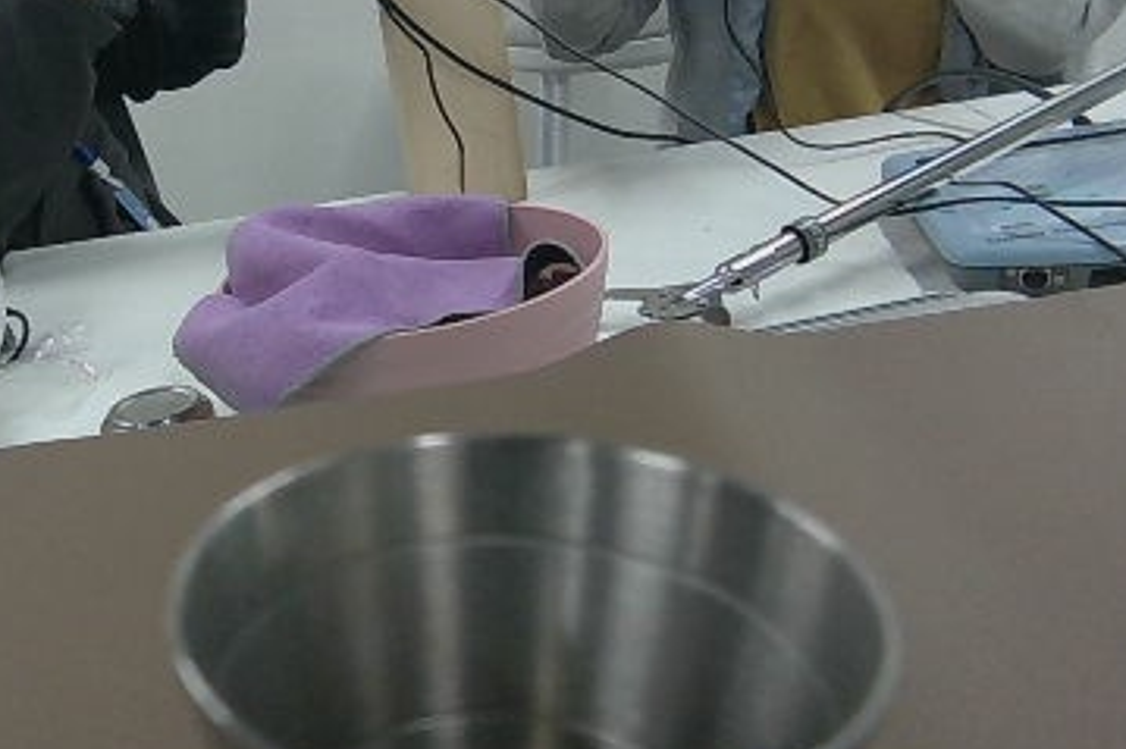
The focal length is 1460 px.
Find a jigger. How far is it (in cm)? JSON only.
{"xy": [541, 694], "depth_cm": 22.6}
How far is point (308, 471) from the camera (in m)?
0.226
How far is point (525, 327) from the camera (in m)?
0.628
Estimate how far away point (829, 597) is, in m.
0.214
